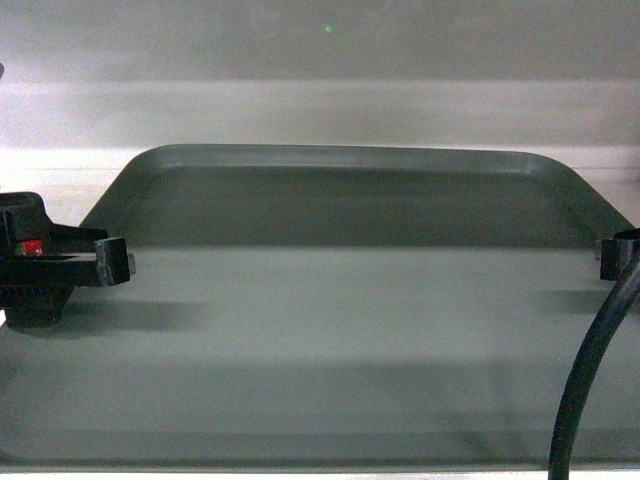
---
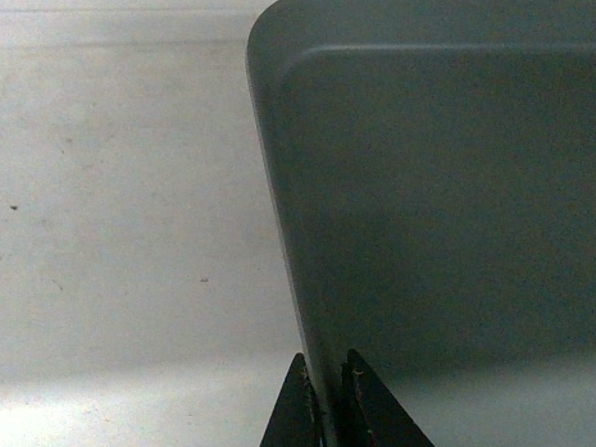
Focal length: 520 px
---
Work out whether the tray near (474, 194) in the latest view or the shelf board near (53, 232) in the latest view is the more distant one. Looking at the tray near (474, 194) in the latest view and the shelf board near (53, 232) in the latest view, the one further back is the shelf board.
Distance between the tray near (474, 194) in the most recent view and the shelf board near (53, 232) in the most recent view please The real-world distance between the tray near (474, 194) in the most recent view and the shelf board near (53, 232) in the most recent view is approximately 16.8 cm.
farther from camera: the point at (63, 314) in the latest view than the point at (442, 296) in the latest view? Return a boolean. True
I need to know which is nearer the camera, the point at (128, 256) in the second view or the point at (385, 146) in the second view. The point at (128, 256) in the second view and the point at (385, 146) in the second view differ in depth, and the closer of them is the point at (385, 146) in the second view.
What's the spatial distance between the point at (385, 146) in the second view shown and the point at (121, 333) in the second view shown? The straight-line distance between the point at (385, 146) in the second view shown and the point at (121, 333) in the second view shown is 11.6 cm.
